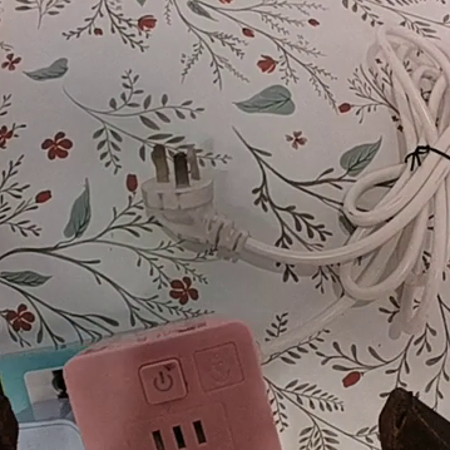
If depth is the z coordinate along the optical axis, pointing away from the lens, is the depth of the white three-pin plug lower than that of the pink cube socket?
no
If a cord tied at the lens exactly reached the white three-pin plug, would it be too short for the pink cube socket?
no
